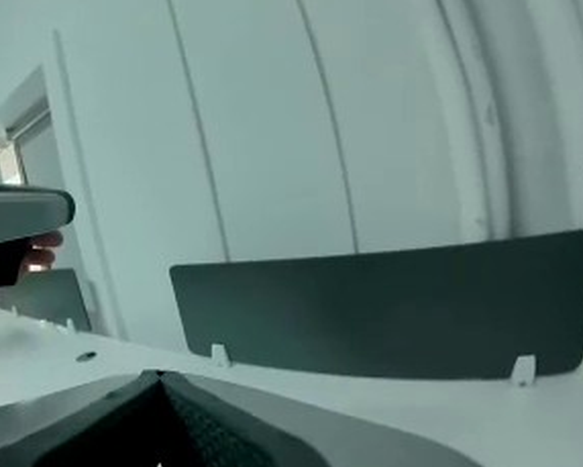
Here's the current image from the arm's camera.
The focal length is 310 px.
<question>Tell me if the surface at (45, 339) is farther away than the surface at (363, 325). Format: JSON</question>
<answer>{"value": true}</answer>
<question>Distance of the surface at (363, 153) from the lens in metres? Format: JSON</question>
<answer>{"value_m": 0.645}</answer>
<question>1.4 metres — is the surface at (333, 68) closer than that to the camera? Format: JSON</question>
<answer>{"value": true}</answer>
